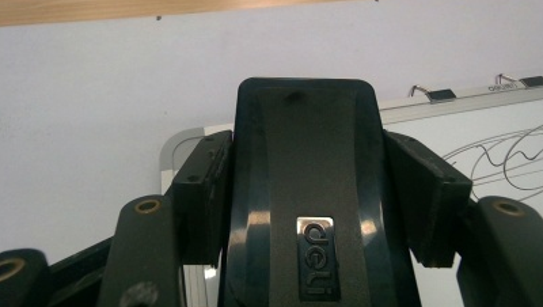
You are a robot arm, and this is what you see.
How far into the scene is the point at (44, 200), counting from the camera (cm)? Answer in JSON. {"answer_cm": 15.6}
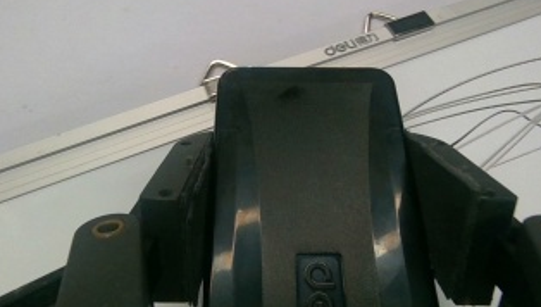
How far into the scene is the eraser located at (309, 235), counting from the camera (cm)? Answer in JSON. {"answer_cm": 7.7}
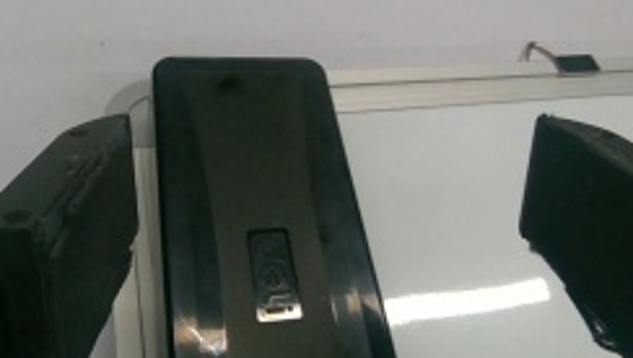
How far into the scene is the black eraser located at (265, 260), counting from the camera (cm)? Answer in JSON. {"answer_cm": 12.9}
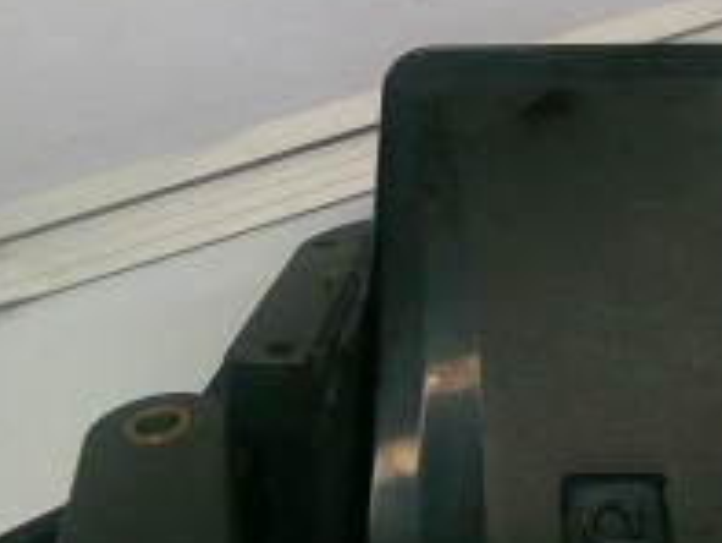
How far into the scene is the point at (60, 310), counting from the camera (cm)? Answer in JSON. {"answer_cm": 12.4}
